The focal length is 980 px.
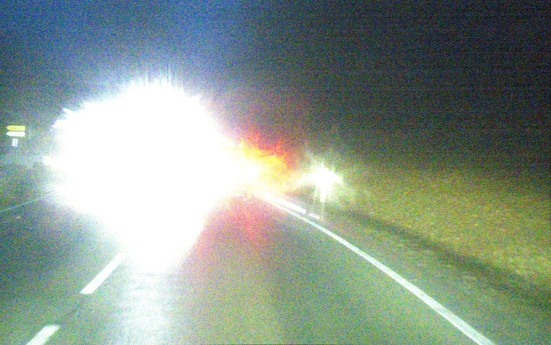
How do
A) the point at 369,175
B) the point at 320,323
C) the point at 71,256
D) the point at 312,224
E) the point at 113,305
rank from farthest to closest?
1. the point at 369,175
2. the point at 312,224
3. the point at 71,256
4. the point at 113,305
5. the point at 320,323

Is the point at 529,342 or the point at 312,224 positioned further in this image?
the point at 312,224

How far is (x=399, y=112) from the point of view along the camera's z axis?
36.0 m

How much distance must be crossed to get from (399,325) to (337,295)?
1.84 meters

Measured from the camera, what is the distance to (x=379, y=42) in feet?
128

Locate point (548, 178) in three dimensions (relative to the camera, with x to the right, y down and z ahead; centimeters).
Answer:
(486, 17, 1738)

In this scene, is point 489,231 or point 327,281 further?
point 489,231

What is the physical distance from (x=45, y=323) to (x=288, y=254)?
22.4 feet

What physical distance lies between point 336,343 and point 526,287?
12.3 ft

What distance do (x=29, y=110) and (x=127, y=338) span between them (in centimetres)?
4731

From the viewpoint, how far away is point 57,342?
7.85 metres

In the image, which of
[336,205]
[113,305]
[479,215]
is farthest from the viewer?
[336,205]

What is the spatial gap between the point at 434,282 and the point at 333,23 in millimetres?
36005

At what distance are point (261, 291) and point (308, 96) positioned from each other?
49.1 meters

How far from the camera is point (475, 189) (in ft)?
66.3

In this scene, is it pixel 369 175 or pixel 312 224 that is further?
pixel 369 175

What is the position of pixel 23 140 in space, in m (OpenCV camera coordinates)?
(-13.63, -1.56, 53.49)

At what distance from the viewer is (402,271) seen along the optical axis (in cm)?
1303

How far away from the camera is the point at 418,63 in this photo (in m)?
35.9

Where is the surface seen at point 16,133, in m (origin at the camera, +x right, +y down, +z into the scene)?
(-13.98, -1.89, 53.39)

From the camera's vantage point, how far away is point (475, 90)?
1075 inches

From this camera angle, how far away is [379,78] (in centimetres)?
3938

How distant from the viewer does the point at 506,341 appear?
322 inches
